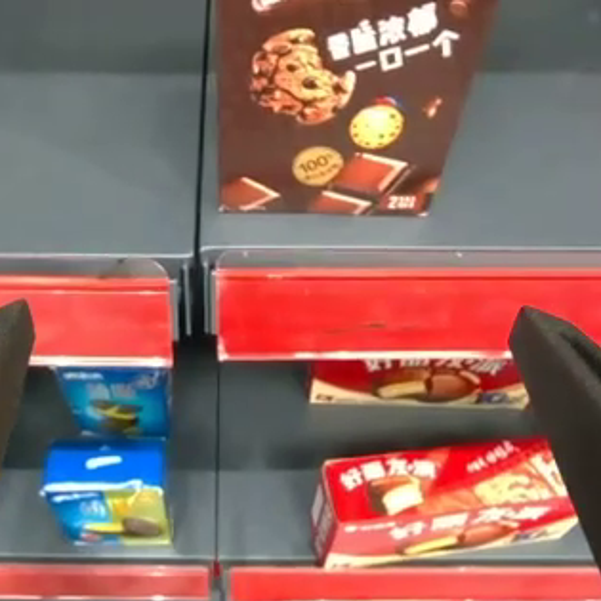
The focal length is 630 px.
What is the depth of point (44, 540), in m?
0.586
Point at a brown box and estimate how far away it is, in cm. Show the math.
Pixel: (346, 73)
Edge pixels: (220, 107), (460, 107)
Size in the image = 460 − 220 = 240 px
Actual size ≈ 8.7 cm
Depth = focal length × actual size ÷ size in the image = 630 × 8.7 ÷ 240 = 22.8 cm
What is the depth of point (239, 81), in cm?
22.0
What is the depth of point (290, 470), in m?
0.636
